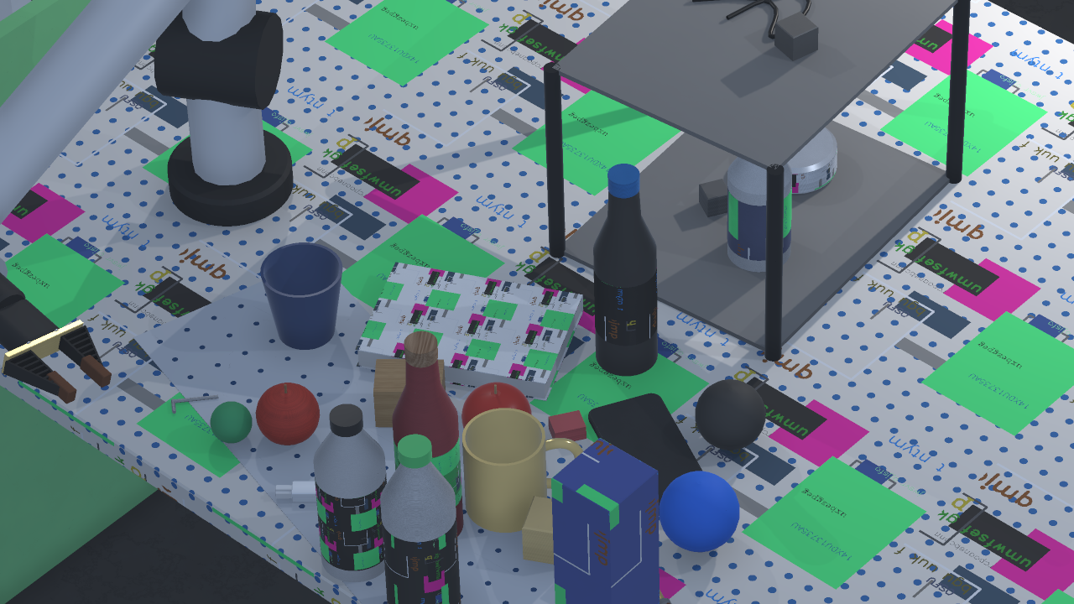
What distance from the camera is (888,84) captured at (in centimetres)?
468.7

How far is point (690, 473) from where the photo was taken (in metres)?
4.175

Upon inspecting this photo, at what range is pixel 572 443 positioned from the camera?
420.3 centimetres

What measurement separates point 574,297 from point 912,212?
0.364m

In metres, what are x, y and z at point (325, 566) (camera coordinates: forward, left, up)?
(4.189, 0.195, -0.244)

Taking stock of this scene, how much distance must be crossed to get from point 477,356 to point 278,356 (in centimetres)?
19.8

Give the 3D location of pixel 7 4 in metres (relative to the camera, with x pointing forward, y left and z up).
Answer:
(5.712, 0.665, 0.373)

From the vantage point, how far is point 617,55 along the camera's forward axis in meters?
4.359

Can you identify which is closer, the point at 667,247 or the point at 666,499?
the point at 666,499

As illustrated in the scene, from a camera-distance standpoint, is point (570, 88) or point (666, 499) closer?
point (666, 499)

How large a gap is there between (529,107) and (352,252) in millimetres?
280

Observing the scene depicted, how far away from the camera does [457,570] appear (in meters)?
4.096

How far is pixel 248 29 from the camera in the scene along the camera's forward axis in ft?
14.530

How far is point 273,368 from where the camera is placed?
4.393m

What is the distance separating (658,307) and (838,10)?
0.338 metres

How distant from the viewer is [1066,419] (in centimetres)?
431.4
